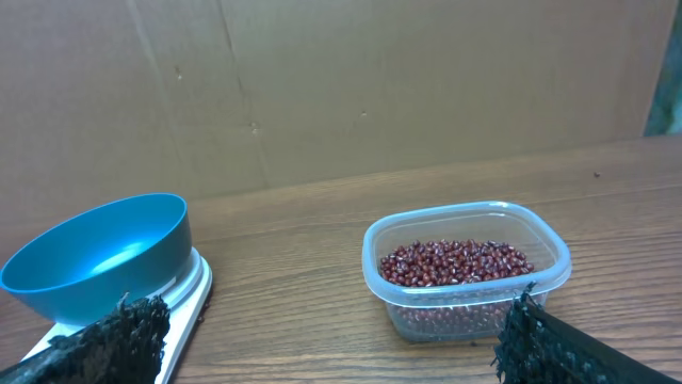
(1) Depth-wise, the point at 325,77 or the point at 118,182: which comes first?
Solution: point at 325,77
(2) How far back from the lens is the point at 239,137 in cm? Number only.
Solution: 60.5
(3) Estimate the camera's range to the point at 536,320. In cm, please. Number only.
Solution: 8.1
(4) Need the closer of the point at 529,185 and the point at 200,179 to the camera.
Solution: point at 529,185
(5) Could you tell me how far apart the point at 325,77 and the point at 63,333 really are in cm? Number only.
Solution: 46.4
